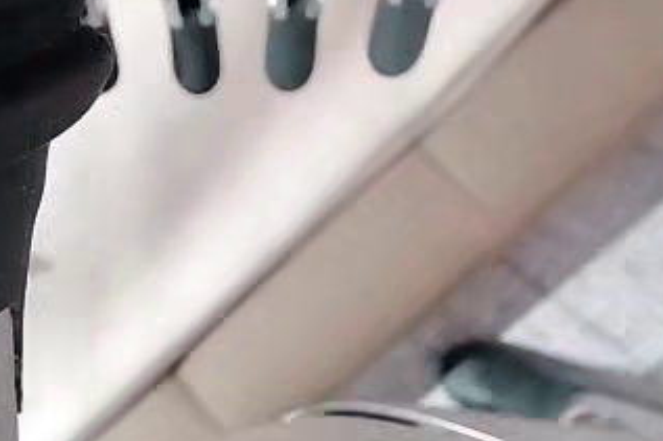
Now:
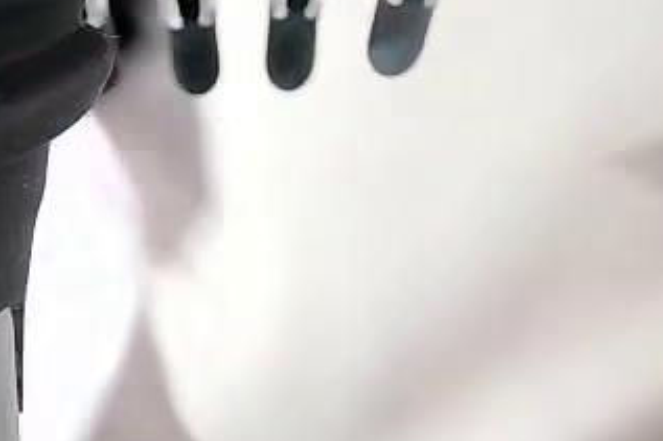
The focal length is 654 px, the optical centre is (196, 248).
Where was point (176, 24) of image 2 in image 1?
on the gripper
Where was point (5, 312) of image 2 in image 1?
on the gripper
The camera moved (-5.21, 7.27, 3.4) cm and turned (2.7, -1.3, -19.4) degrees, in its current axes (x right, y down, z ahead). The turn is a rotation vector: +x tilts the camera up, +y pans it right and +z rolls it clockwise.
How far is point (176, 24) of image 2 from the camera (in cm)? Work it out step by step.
Same point in image 1: it moves with the camera, so can't triangulate
Depth by eye ~ 15.4 cm
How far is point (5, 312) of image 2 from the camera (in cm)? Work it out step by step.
Same point in image 1: it moves with the camera, so can't triangulate
Depth by eye ~ 7.0 cm
